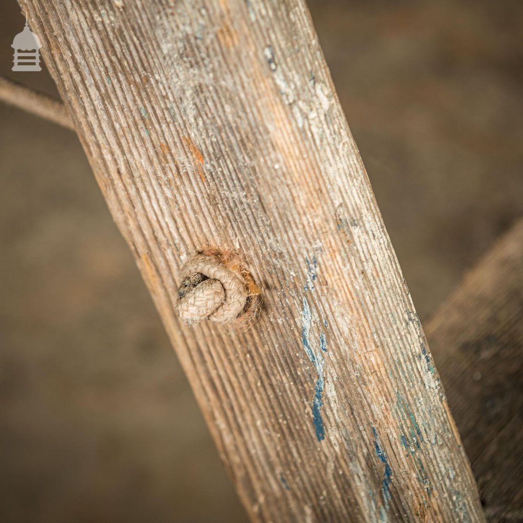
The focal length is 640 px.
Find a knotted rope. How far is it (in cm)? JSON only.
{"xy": [217, 290], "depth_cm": 18.1}
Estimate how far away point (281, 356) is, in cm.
19.2
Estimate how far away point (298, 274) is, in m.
0.178
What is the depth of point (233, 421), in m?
0.217
